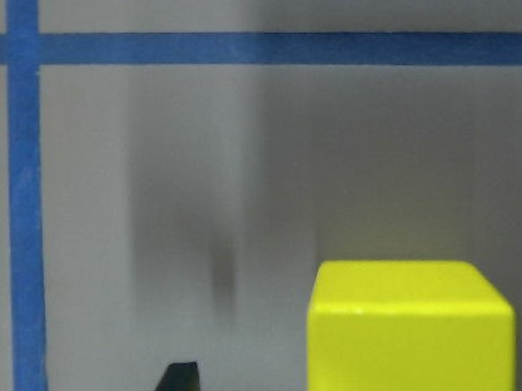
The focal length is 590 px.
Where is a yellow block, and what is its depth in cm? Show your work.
Location: (412, 338)
Edges: (308, 375), (513, 375)
Apparent size = 513 - 308 = 205 px
Actual size ≈ 4.8 cm
Depth = focal length × actual size / apparent size = 590 × 4.8 / 205 = 13.8 cm
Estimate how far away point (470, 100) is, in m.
0.18
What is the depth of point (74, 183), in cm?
18.7
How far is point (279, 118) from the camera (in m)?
0.18
